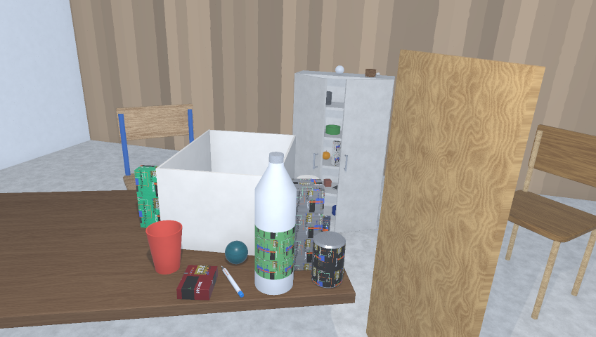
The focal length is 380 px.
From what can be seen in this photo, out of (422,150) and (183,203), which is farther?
(422,150)

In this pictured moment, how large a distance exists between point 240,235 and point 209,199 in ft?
0.395

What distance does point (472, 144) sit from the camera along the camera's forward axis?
36.66 inches

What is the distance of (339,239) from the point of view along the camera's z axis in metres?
0.864

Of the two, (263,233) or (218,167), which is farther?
(218,167)

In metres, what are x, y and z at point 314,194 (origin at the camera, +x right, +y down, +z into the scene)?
(0.037, 0.058, 0.865)

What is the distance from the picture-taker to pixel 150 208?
1.078 meters

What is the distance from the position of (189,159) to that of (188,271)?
380mm

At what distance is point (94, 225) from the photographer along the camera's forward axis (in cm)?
110.1

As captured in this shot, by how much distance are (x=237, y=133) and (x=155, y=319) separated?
1.054m

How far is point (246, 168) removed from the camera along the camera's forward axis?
4.377 ft

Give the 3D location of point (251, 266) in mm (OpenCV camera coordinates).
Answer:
(-115, 240, 940)

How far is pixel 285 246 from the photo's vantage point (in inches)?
31.86

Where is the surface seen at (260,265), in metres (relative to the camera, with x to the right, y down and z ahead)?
(-0.081, 0.209, 0.828)

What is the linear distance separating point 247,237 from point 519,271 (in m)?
1.973

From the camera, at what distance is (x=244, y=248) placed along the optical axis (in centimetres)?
93.2

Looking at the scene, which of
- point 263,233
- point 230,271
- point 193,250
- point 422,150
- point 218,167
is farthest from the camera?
point 218,167

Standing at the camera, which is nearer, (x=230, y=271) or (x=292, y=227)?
(x=292, y=227)

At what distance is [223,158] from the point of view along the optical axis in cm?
133.0

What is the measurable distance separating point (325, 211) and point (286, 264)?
2.062 metres

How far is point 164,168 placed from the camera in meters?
0.933

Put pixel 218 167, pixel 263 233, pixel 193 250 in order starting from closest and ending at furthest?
1. pixel 263 233
2. pixel 193 250
3. pixel 218 167

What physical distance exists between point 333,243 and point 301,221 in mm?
94
